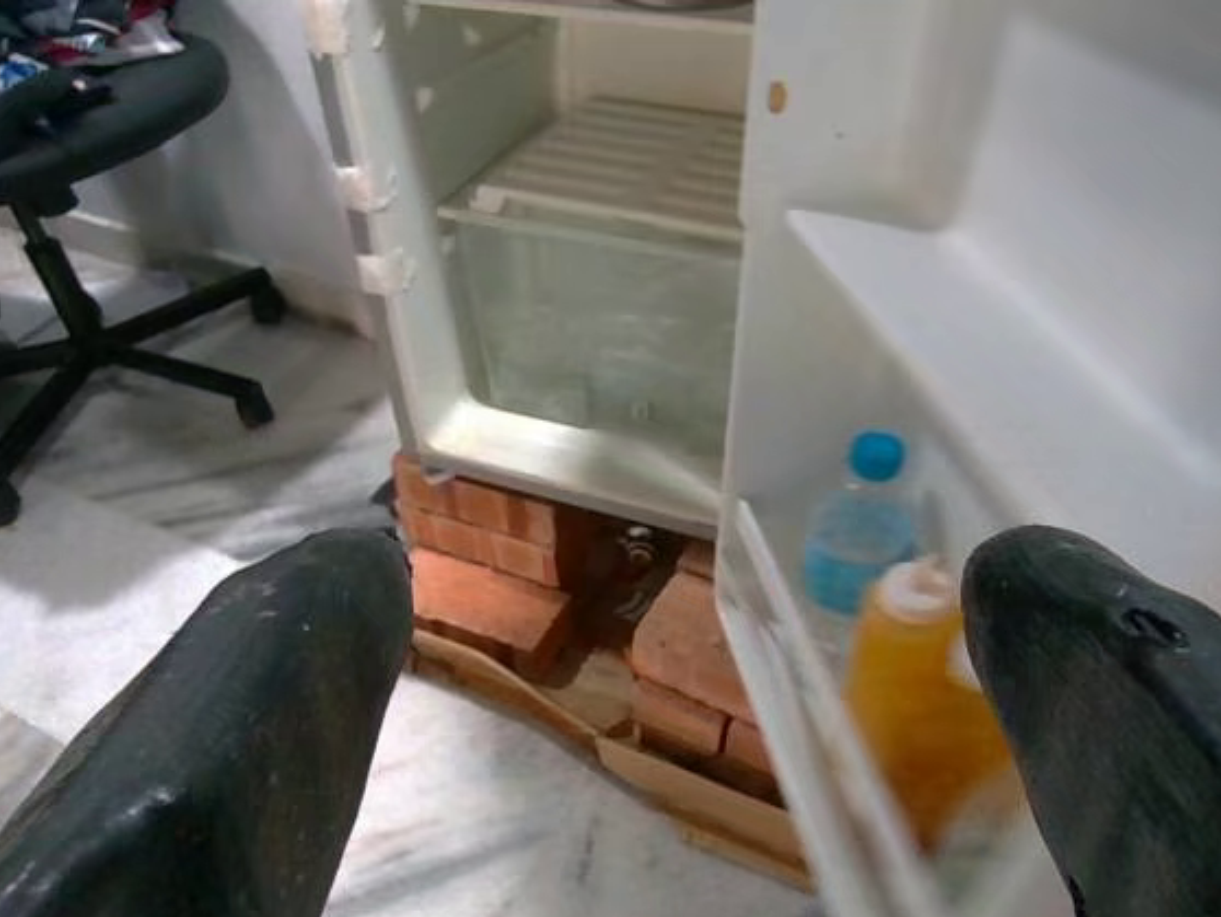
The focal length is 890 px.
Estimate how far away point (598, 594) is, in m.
1.034
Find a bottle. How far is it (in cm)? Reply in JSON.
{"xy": [861, 535], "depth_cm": 51.5}
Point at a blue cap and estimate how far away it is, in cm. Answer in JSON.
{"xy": [876, 454], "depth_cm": 50.5}
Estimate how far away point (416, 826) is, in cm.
86.1
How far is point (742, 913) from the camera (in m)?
0.798
